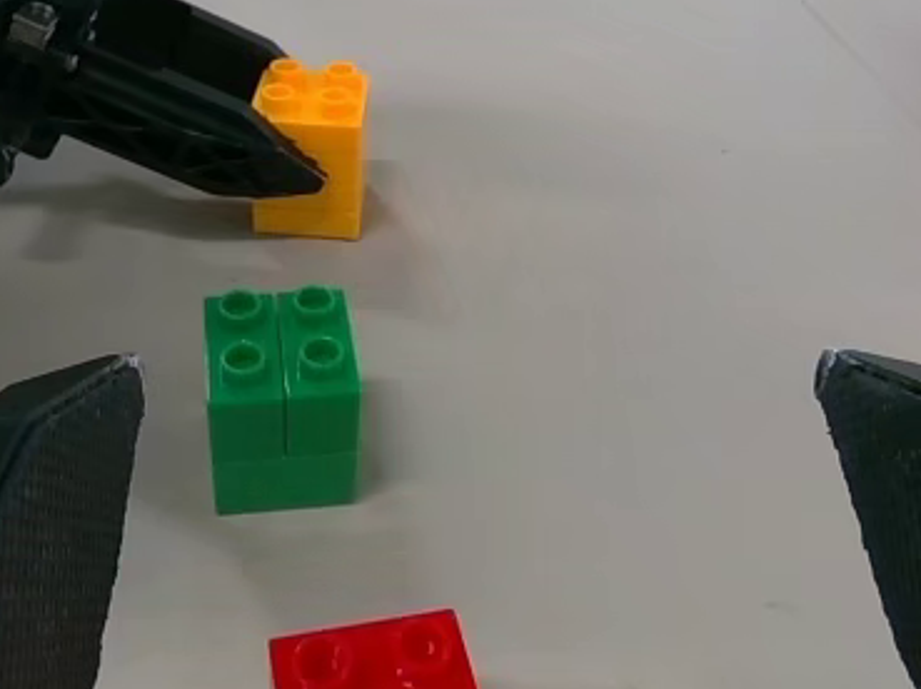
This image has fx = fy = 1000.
Q1. Is the green cube at (238, 318) less than 29 millimeters wide?
[A] Yes
[B] No
A1. [A]

Q2. Should the green cube at (238, 318) be slid right or left to be centred horizontally, assuming the camera doesn't move?
[A] left
[B] right
A2. [B]

